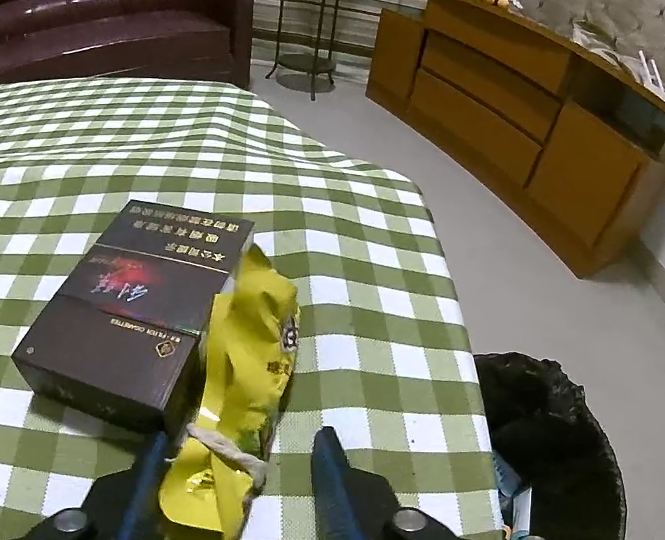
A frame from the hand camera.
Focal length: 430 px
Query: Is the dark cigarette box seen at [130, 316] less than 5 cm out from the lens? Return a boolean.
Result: false
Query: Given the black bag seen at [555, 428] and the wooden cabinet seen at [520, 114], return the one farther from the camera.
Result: the wooden cabinet
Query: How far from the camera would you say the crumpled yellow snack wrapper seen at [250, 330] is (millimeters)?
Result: around 120 mm
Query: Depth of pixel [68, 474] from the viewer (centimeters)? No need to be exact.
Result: around 10 cm
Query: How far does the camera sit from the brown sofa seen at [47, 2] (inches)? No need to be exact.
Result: around 54 in
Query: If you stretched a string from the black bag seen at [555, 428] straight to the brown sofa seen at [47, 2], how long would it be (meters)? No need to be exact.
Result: around 2.23 m
